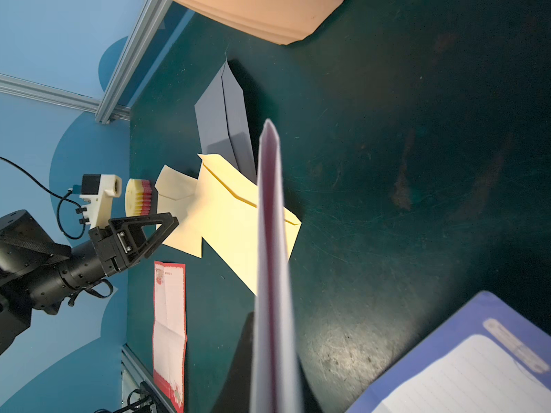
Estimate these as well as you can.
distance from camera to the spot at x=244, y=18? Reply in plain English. In this image, the depth of the spot at x=244, y=18 is roughly 20.6 centimeters.
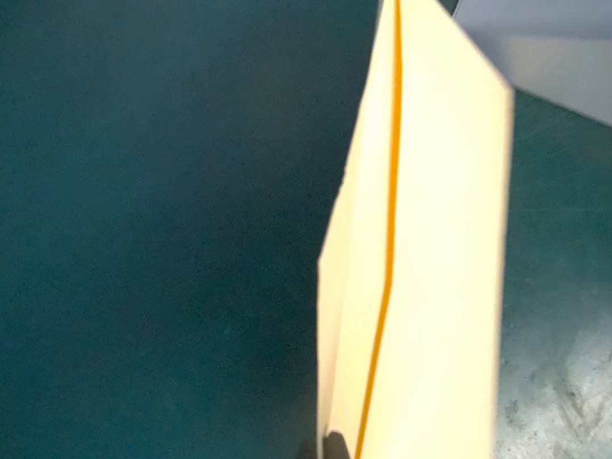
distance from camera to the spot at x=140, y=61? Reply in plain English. In this image, the depth of the spot at x=140, y=61 is roughly 23.4 centimeters.
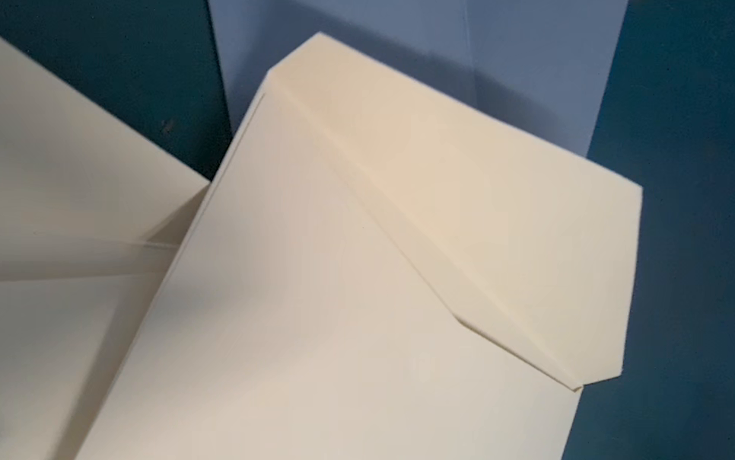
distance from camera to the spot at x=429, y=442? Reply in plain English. In this image, the depth of the spot at x=429, y=442 is roughly 19.7 centimeters.
